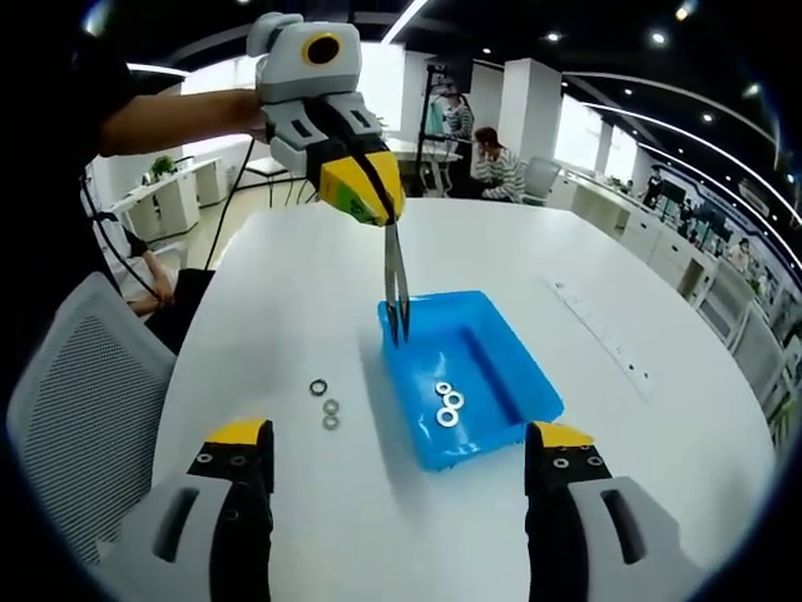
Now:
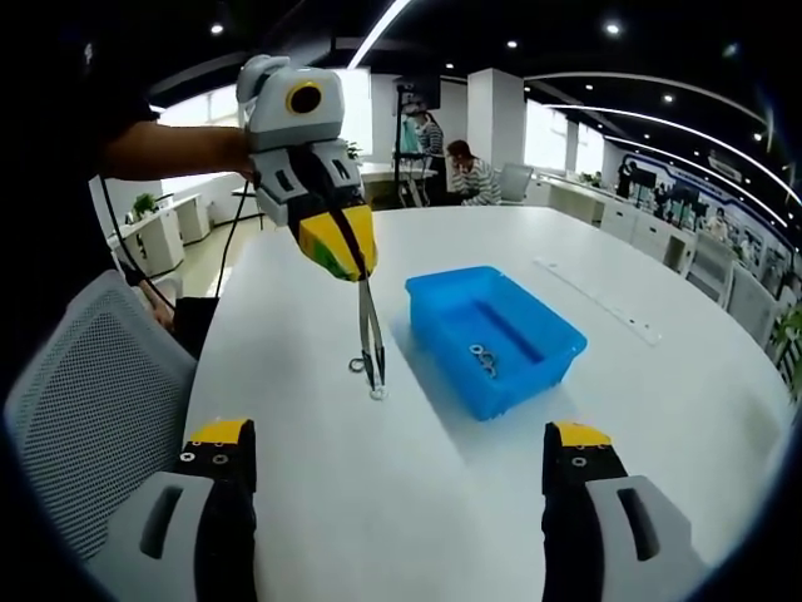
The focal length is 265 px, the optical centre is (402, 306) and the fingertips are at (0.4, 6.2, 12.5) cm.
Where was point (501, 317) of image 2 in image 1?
[483, 351]
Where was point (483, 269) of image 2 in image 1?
[472, 293]
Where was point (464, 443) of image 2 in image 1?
[411, 493]
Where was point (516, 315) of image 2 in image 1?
[498, 353]
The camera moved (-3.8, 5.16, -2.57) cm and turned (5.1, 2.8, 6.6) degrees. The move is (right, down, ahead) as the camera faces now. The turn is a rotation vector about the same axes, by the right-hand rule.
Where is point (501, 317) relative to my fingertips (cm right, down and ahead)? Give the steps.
Same point in image 1: (483, 351)
Lens distortion: small
Without the rotation = (483, 351) rotated by (-5.1, -2.8, -6.6) degrees = (476, 366)
Parallax in y = 366 - 317 = 49 px
Pixels from centre = 366 - 306 = 60 px
Depth = (focal length × move down - pixels from centre × move ahead) / parallax = (265 × 5.16 - 60 × (-2.57)) / 49 = (1367.4 - (-154.2)) / 49 = 1521.6 / 49 = 31.1 cm
Right of the camera ≈ 12.2 cm
Down from the camera ≈ 1.4 cm
From the fingertips = (right, down, depth) - fingertips = (12.2, 1.4, 31.1) - (0.4, 6.2, 12.5) = (11.8, -4.8, 18.6) cm
Between the fingers? no
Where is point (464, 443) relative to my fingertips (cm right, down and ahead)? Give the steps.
Same point in image 1: (411, 493)
Lens distortion: too large to triangulate
Depth by eye ≈ 18.3 cm
Right of the camera ≈ 4.8 cm
Down from the camera ≈ 10.6 cm
From the fingertips = (right, down, depth) - fingertips = (4.8, 10.6, 18.3) - (0.4, 6.2, 12.5) = (4.4, 4.4, 5.8) cm
Between the fingers? no
